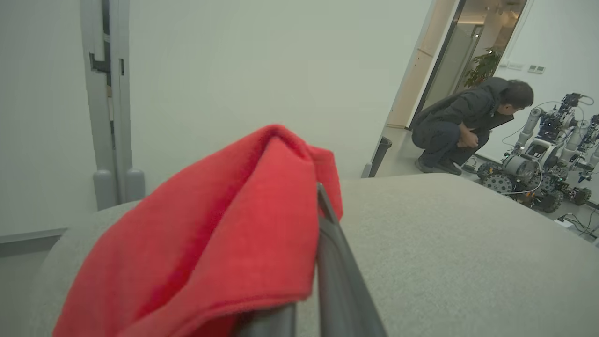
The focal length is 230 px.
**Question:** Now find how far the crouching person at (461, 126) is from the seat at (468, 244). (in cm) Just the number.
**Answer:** 173.2

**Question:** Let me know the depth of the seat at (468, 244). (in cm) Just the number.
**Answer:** 38.0

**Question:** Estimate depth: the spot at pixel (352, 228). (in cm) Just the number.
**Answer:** 33.9

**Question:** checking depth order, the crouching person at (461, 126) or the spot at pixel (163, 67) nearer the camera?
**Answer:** spot at pixel (163, 67)

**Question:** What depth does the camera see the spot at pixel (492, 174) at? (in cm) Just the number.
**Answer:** 181.5

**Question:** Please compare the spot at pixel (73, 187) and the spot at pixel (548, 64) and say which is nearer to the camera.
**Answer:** spot at pixel (73, 187)

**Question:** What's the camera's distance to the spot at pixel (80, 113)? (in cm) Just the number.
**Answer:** 48.0

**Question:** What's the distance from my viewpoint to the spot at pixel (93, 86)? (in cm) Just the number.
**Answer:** 47.2

